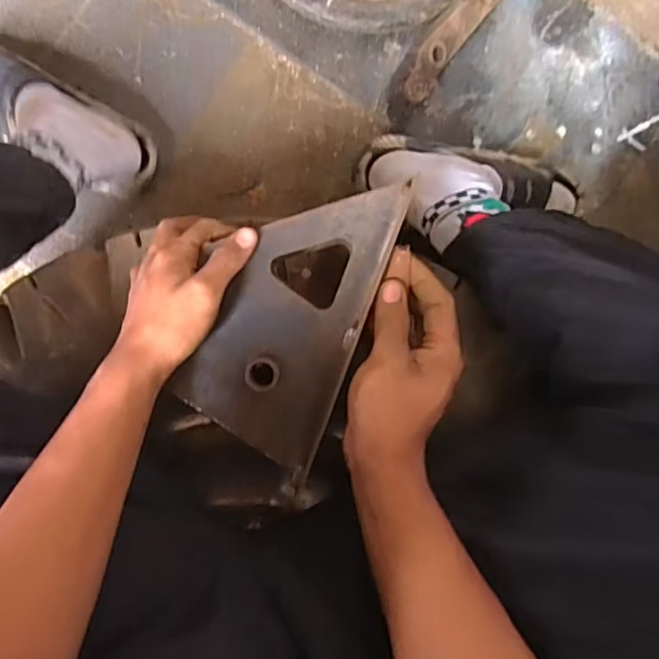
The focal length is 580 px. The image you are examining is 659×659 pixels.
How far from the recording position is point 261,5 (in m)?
0.678

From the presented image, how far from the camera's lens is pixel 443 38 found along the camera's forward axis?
2.199 ft

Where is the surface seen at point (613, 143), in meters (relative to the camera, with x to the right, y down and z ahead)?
(0.344, -0.232, 0.752)

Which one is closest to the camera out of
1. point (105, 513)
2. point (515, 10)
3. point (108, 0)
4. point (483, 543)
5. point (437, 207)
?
point (105, 513)

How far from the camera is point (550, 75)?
739 millimetres

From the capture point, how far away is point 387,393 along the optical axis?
0.387 m

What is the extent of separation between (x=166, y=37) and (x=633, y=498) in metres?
0.653

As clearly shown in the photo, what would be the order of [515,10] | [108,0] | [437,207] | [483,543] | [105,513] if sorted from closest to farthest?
[105,513]
[483,543]
[437,207]
[108,0]
[515,10]

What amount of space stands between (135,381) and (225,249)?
112 millimetres

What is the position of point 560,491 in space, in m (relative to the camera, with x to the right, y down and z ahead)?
(0.153, 0.108, 0.422)

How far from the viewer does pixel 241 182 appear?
692 mm

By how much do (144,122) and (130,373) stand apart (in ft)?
1.351

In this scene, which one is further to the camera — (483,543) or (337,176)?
(337,176)

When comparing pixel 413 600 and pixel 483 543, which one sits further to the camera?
pixel 483 543

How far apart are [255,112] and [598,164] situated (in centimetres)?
42.6

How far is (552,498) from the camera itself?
42.3 cm

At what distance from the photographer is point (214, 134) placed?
68.0cm

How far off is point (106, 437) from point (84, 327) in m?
0.162

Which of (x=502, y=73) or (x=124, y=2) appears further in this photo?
(x=502, y=73)

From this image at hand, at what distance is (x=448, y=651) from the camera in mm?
365

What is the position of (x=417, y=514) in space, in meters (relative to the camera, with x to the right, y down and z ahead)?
(0.053, 0.115, 0.382)

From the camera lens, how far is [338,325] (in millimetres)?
437
